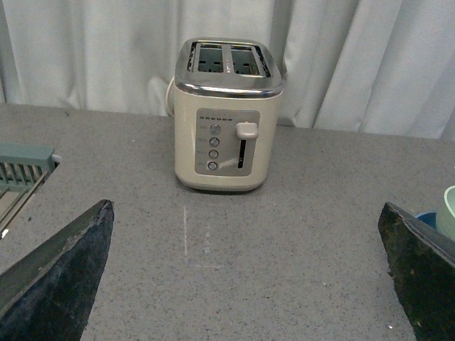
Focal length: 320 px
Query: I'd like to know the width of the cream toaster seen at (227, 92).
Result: ~140 mm
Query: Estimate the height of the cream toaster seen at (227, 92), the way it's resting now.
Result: ~189 mm
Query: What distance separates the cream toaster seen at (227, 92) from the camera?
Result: ~408 mm
